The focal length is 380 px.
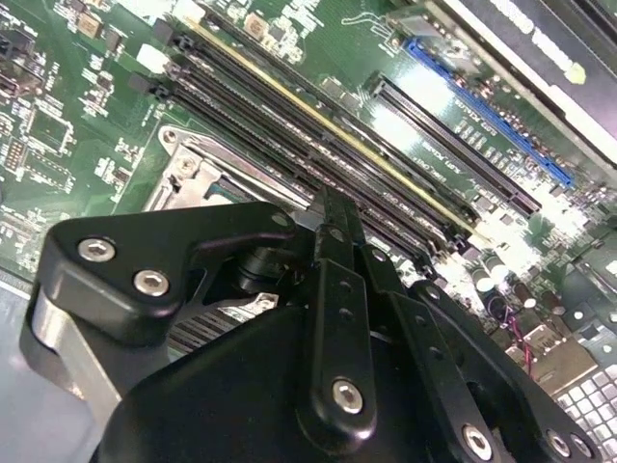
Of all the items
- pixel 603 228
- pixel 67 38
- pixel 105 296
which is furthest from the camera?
pixel 603 228

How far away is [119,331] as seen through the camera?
6.7 cm

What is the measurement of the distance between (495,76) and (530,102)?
0.01 meters

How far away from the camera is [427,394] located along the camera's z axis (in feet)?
0.24

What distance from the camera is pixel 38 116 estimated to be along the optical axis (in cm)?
16.4

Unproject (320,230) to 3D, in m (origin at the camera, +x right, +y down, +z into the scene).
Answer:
(0.004, 0.000, 0.120)

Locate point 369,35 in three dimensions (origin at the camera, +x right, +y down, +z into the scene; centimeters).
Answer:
(2.4, -7.4, 14.4)

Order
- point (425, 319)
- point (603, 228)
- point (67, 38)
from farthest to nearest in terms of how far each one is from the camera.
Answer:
point (603, 228) → point (67, 38) → point (425, 319)

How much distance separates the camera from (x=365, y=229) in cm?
18.0

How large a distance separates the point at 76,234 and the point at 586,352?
0.21m

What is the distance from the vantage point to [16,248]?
19.7 centimetres

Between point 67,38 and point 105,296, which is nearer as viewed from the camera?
point 105,296

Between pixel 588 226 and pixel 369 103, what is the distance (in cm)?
12.0

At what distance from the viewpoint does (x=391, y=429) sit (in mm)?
69

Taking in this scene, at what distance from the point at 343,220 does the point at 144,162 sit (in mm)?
98

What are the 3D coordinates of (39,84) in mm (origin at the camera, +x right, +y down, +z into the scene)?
(-111, -60, 157)

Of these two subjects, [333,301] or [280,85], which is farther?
[280,85]

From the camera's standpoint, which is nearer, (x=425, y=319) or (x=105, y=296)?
(x=105, y=296)

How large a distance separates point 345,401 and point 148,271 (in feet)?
0.14

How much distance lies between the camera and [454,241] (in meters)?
0.17

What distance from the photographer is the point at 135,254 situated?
74mm

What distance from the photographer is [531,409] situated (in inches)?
3.27
